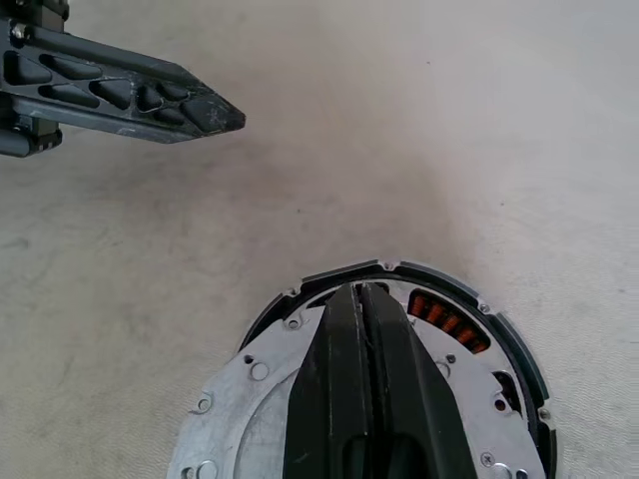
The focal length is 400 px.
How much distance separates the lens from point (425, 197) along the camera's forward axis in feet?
0.595

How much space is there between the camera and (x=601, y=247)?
165 mm

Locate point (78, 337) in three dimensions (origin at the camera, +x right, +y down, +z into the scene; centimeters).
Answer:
(-8.8, 3.7, 14.6)

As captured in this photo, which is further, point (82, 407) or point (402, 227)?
point (402, 227)

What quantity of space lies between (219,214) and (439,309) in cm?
10.5

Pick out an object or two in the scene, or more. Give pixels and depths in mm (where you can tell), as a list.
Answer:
- motor housing (440, 319)
- lid (239, 399): 89 mm

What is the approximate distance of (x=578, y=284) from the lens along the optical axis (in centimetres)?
15.5

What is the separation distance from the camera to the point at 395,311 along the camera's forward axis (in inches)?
3.21

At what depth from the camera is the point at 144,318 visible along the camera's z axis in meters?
0.151

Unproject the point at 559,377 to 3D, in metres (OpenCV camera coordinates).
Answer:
(0.083, 0.047, 0.133)

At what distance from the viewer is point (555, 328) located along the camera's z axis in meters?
0.144

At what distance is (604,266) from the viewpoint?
0.159m

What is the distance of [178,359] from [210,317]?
0.061ft

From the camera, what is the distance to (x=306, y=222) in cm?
17.6

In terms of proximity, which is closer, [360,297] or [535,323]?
[360,297]

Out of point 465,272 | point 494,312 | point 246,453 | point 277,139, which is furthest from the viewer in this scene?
point 277,139

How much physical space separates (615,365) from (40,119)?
21.7 cm
